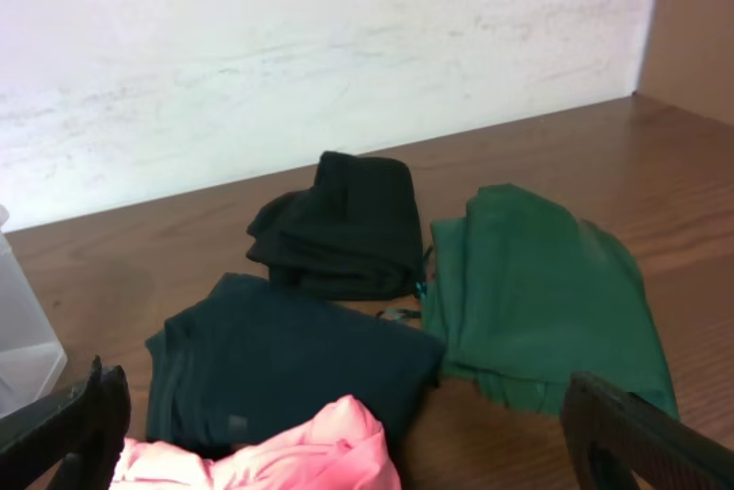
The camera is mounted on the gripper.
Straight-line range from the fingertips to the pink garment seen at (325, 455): 12.9 centimeters.
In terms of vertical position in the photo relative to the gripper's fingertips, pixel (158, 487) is further down.
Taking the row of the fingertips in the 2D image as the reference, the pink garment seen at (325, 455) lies below it.
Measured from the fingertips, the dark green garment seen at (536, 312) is 20.3 centimeters away.
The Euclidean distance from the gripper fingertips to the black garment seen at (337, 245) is 25.0 centimeters.
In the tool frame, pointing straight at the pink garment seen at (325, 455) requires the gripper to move down.
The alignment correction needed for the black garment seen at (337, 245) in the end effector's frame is 0.6 centimeters left and 7.3 centimeters down.
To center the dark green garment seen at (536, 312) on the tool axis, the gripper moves 11.4 centimeters right and 7.5 centimeters down.
